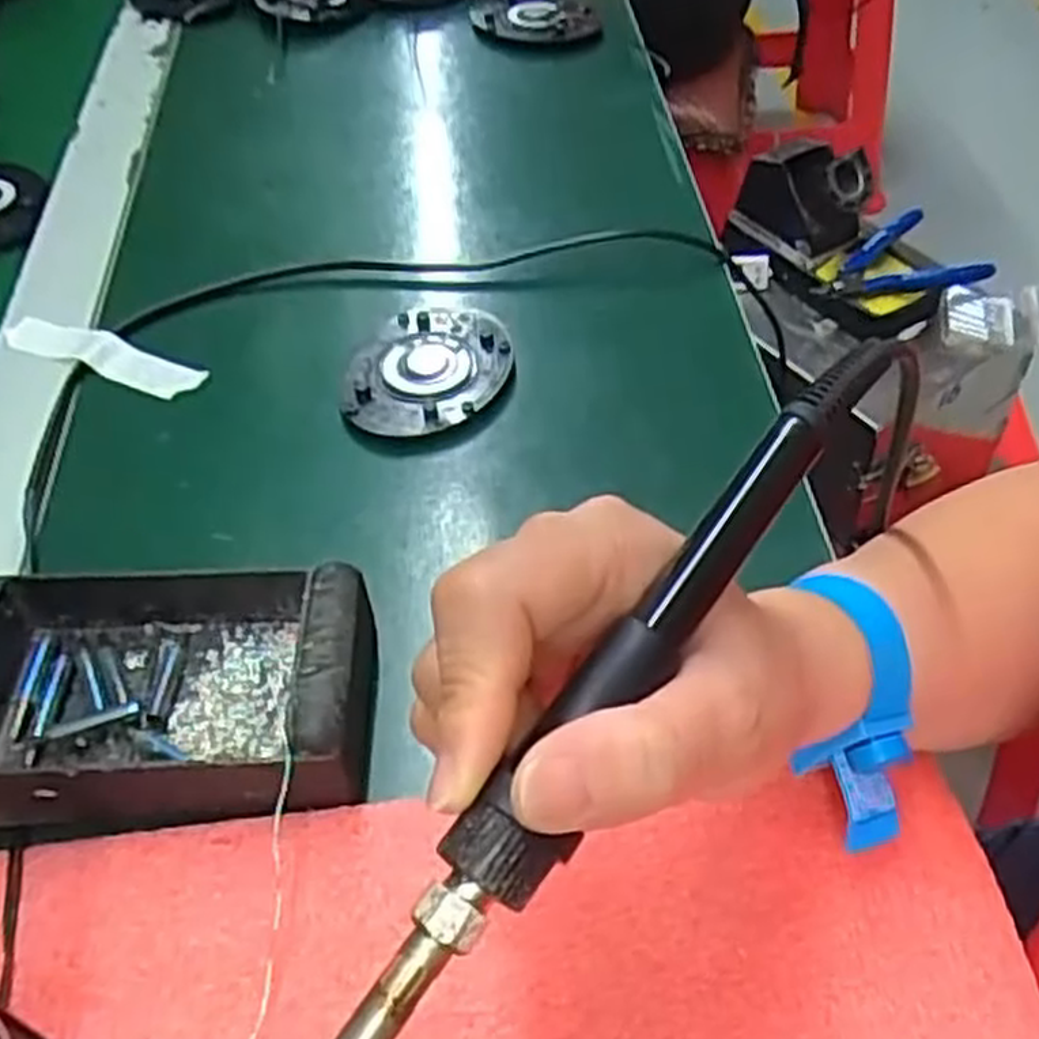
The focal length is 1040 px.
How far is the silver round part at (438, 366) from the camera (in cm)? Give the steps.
Edge pixels: (346, 372), (514, 371)
True span ≈ 7.3 cm
Span in the image = sqrt((514 - 346)^2 + (372 - 371)^2) = 168 px
Depth = focal length * true span / span in the image = 1040 * 7.3 / 168 = 45.2 cm
